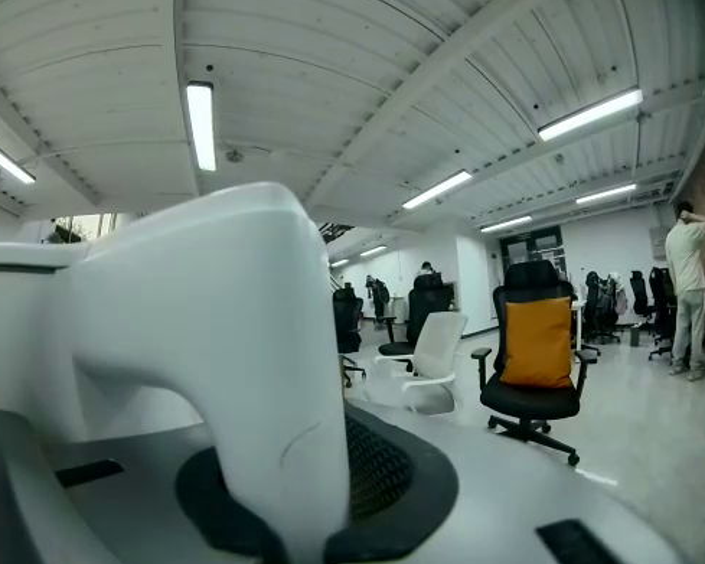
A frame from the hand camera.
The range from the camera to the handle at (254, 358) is 5 cm.
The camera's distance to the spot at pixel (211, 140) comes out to 160 cm.
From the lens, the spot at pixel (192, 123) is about 133 cm away.
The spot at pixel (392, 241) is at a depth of 486 cm.
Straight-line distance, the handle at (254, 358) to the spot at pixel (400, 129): 291 cm.
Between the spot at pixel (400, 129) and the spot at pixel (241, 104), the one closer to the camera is the spot at pixel (241, 104).
